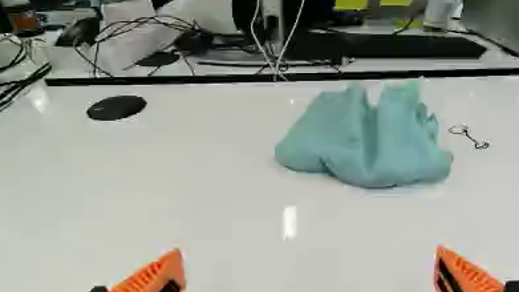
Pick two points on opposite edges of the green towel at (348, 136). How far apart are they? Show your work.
Real span ≈ 21.7 cm
Endpoints: (281, 140), (438, 132)
Apparent span = √((438 - 281)² + (140 - 132)²) = 157 px
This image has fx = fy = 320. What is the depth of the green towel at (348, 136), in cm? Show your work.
Depth = focal length · real span / apparent span = 320 · 21.7 / 157 = 44.2 cm
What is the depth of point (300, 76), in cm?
62.8
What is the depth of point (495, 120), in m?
0.496
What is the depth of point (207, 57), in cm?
66.8
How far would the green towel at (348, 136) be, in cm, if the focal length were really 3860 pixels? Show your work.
Depth = focal length · real span / apparent span = 3860 · 21.7 / 157 = 533.5 cm
